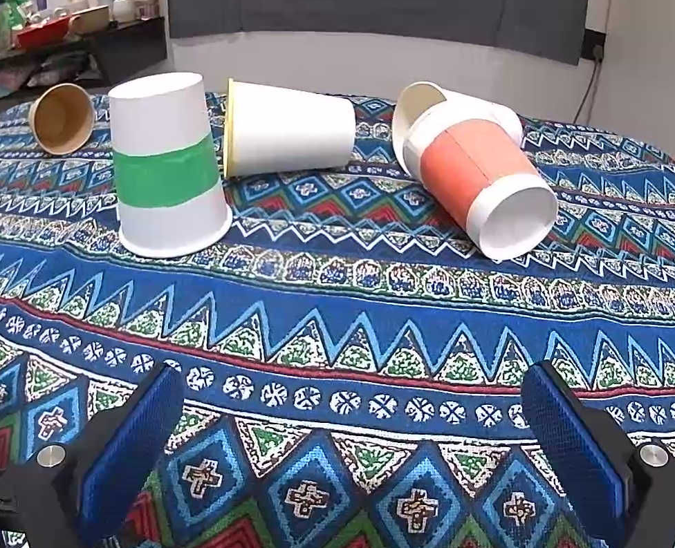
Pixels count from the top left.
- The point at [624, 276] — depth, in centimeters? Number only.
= 22.5
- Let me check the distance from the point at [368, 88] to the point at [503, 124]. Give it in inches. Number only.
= 33.7
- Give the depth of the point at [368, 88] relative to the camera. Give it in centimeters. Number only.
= 107.0
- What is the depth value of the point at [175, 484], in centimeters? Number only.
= 12.9
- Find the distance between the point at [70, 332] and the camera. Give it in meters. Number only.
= 0.180
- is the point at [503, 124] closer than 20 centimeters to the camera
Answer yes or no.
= No.
